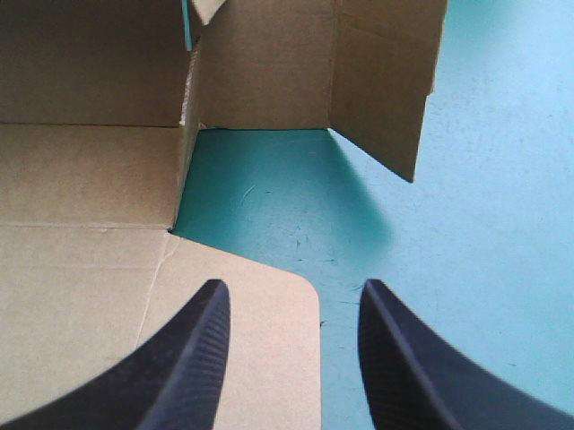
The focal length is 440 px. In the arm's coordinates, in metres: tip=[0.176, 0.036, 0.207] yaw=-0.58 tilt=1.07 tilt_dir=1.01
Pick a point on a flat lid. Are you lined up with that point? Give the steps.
Flat lid: at (89, 296)
Where the gripper would land if it went straight down: (292, 426)
Offset right in the picture ≈ -0.119 m
Offset up in the picture ≈ 0.067 m
Picture right, in the arm's axes = (cos(yaw), sin(yaw)) = (cos(-0.58), sin(-0.58)) = (0.836, -0.548)
Picture up, in the arm's axes = (-sin(yaw), cos(yaw)) = (0.548, 0.836)
Move = offset right × picture right + offset up × picture up = -0.119 × (0.836, -0.548) + 0.067 × (0.548, 0.836) = (-0.063, 0.121) m
Target = tip + move = (0.176, 0.036) + (-0.063, 0.121) = (0.113, 0.157) m
Distance to move = √((-0.063)² + 0.121²) = 0.136 m
Lined up (within 0.02 m)? 0.136 ≥ 0.02, so no
